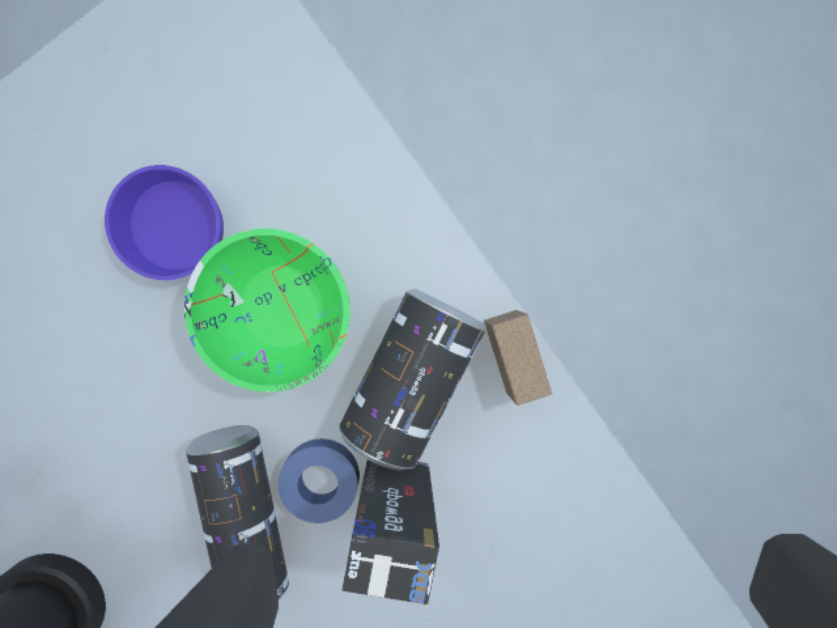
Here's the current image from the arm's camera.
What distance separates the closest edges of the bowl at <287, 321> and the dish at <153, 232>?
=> 0.010 m
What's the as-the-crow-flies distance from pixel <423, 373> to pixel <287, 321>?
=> 0.124 m
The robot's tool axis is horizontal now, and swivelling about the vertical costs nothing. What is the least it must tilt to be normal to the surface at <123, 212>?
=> 14°
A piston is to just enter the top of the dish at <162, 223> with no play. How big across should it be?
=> 0.079 m
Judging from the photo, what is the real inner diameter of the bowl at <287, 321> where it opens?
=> 0.107 m
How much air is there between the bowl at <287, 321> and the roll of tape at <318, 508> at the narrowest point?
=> 0.059 m
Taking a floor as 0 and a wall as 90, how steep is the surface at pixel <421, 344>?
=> 14°
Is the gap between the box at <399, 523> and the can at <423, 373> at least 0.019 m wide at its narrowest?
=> no
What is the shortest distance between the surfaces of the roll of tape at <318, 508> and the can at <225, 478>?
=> 0.006 m
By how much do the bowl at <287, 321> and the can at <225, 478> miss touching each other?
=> 0.040 m
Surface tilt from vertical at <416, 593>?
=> 90°
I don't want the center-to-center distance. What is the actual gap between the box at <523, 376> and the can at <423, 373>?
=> 0.005 m
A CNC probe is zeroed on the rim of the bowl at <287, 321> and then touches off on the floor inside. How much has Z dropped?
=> 0.042 m
